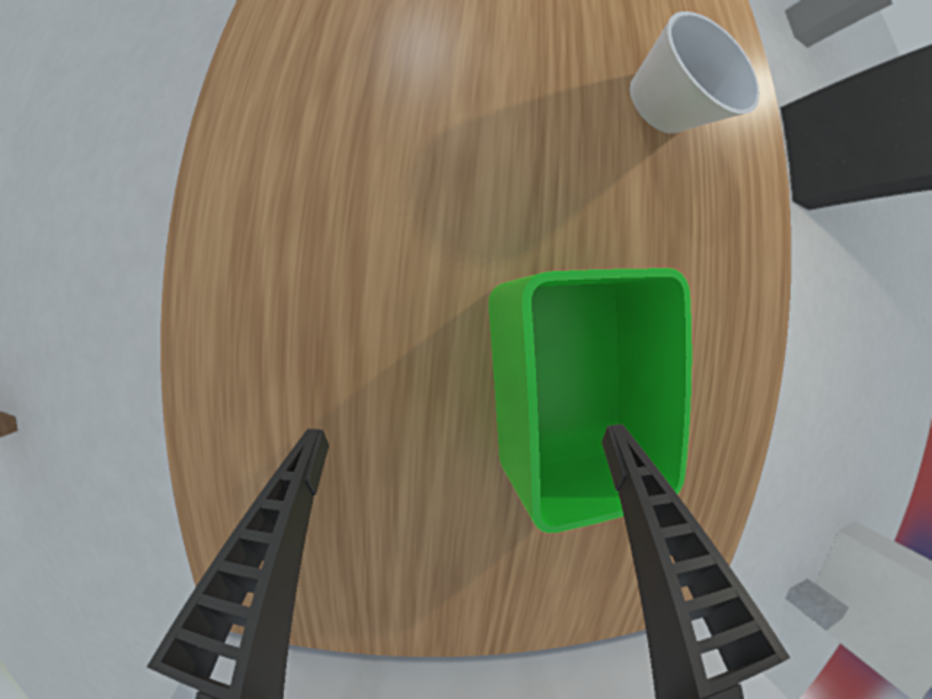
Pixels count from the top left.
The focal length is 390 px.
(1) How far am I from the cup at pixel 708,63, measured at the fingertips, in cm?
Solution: 32.1
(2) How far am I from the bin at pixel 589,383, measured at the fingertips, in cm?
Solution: 16.1
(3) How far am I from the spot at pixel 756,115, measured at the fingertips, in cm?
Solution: 40.7
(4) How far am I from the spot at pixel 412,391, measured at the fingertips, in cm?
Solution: 13.0
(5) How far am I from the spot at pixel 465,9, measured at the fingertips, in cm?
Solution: 30.3
